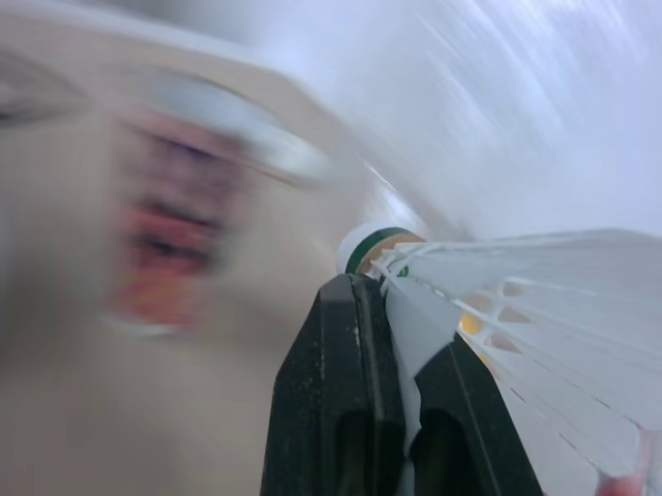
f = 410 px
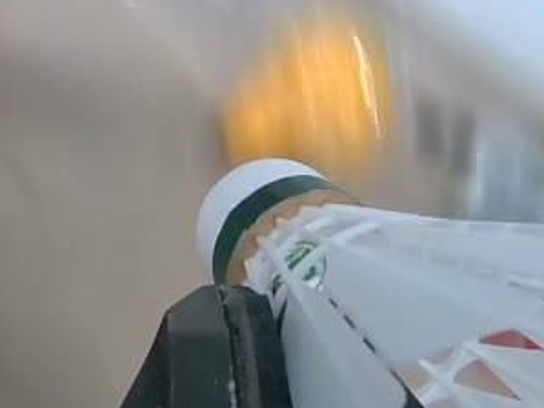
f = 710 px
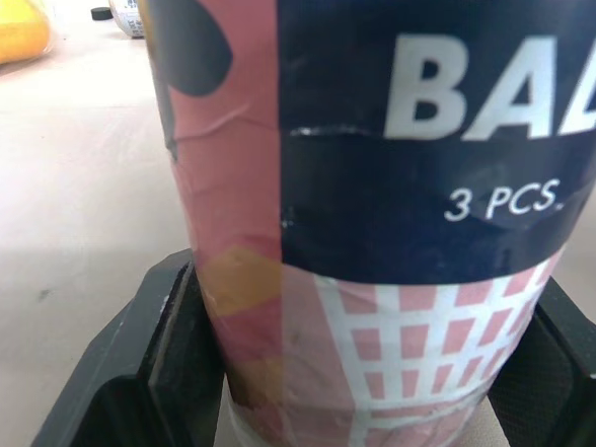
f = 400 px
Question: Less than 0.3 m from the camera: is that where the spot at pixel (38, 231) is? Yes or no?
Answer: Yes.

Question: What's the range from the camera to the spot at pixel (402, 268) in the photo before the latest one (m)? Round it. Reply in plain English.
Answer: Somewhere near 0.09 m.

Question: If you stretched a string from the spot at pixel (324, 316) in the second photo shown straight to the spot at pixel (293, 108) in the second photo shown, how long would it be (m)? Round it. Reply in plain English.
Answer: About 0.27 m.

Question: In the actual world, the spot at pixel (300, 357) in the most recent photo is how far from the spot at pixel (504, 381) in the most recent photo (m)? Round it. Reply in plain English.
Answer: Close to 0.04 m.

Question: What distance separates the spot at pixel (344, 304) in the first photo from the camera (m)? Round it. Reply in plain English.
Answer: It's about 0.07 m away.

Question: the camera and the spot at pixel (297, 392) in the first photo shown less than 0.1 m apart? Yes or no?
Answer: Yes.

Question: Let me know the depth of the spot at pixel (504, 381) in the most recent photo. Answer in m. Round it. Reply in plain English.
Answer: I'd estimate 0.07 m.

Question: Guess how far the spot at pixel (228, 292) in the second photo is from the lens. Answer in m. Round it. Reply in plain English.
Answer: Around 0.08 m.

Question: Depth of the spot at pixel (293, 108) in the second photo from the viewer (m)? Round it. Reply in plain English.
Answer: 0.34 m from the camera.

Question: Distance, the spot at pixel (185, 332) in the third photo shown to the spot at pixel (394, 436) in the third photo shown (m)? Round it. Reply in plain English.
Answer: About 0.04 m, straight-line.

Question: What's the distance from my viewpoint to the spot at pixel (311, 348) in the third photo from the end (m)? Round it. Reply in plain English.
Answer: I'd estimate 0.07 m.

